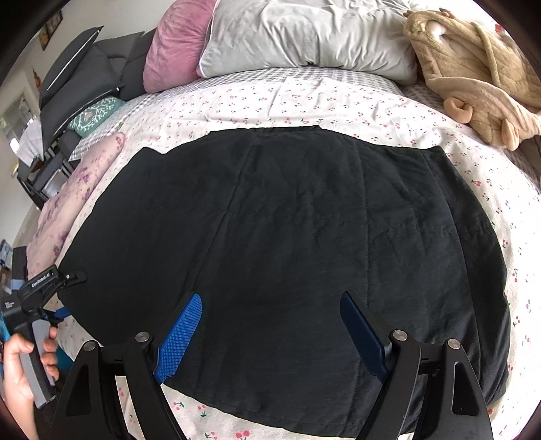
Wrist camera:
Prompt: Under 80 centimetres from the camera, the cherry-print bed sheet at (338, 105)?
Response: Yes.

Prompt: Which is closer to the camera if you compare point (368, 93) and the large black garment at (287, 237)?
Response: large black garment at (287, 237)

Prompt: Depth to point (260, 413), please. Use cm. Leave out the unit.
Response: 11.5

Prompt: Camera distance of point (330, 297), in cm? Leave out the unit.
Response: 15.6

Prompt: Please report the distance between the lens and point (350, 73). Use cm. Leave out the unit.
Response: 47.7

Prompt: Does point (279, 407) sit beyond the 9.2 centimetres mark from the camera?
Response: Yes.

